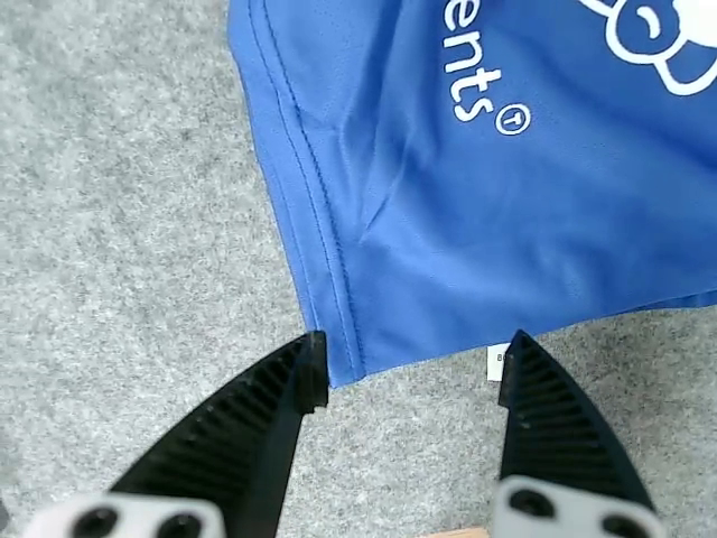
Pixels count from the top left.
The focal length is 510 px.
Using depth, how far is the surface at (527, 450) from the surface at (106, 333) (m)?

0.202

Tell me the distance from the viewpoint to the surface at (601, 230). In m, please.

0.212

Could you work out the distance between the surface at (142, 334) and the surface at (36, 441) (m)?

0.087

Of the surface at (527, 450) and the surface at (306, 396), which sits deeper in the scene?

surface at (306, 396)

Estimate depth: the surface at (36, 441). In m, please.

0.256

The surface at (142, 334) — depth (m)?

0.233

The surface at (164, 233) is how far from the camera (m)?

0.216

